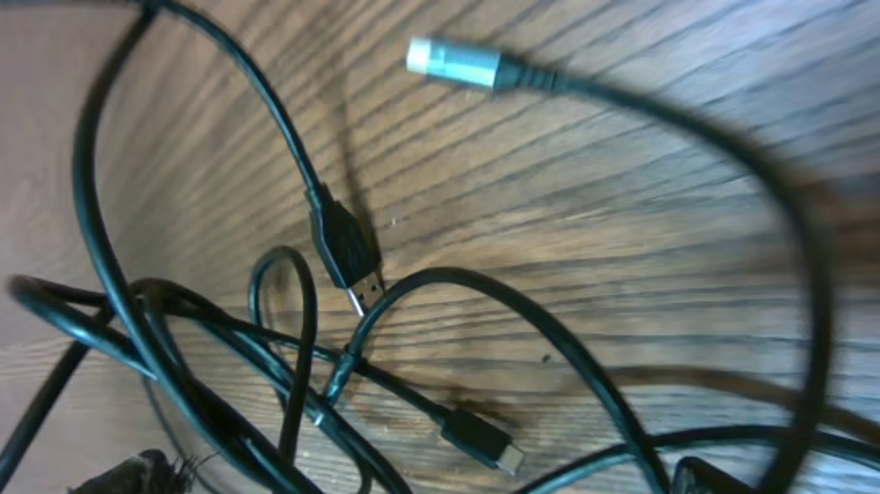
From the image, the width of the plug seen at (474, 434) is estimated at 1.3cm.
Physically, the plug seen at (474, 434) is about 2.9cm in length.
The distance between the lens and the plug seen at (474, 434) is 17.5cm.
